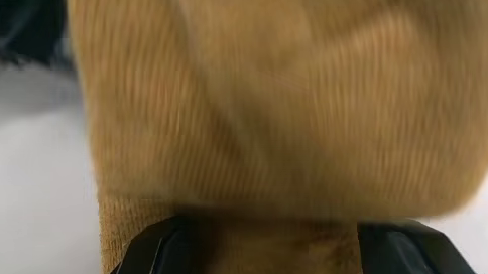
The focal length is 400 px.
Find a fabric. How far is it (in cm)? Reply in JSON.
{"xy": [372, 46], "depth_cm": 5.6}
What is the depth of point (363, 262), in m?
0.090
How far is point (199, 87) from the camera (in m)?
0.062
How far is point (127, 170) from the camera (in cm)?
7.4
